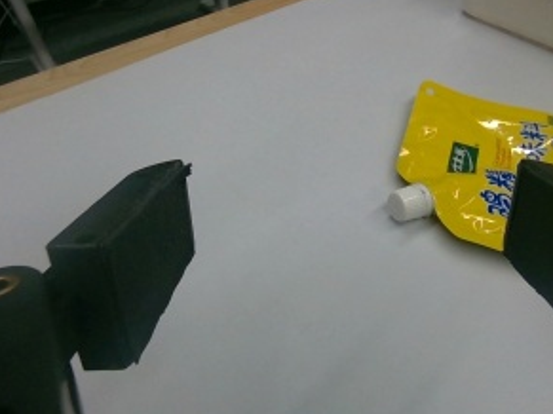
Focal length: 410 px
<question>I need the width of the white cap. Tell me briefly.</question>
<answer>The white cap is roughly 3 cm across.</answer>
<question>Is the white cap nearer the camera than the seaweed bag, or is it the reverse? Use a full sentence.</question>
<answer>Measured from the camera, the closer of the white cap and the seaweed bag is the white cap.</answer>
